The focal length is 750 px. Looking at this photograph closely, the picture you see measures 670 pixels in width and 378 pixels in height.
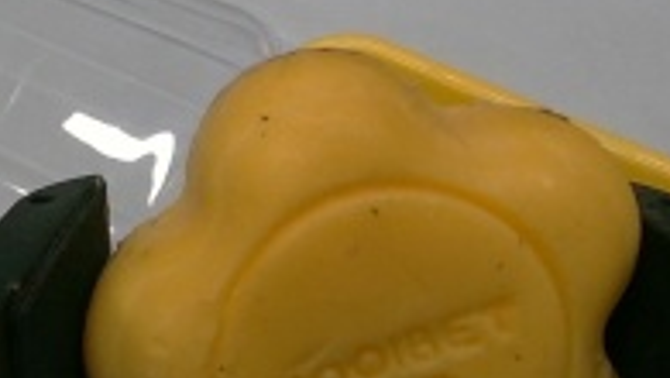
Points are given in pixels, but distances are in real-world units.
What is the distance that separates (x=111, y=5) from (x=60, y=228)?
186mm

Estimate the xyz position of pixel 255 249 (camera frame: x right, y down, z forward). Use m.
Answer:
(-0.007, 0.006, 0.069)

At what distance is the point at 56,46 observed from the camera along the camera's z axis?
9.35 inches

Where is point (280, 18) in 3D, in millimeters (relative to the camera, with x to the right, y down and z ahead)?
(-18, -55, 244)

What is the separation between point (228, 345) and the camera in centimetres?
6.9

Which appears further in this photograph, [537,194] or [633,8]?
[633,8]

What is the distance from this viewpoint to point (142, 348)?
0.07 m

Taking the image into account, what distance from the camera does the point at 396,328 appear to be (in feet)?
0.23

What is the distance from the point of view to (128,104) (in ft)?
0.74

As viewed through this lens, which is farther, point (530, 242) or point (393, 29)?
point (393, 29)

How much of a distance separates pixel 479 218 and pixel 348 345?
1.7cm

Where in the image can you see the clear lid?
[18,80]

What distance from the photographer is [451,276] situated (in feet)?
0.23

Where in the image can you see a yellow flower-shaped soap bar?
(379, 338)

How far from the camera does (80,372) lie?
79 mm

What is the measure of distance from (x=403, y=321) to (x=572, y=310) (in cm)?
1.7

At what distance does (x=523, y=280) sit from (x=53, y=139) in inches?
7.14

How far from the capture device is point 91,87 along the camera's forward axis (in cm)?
22.9
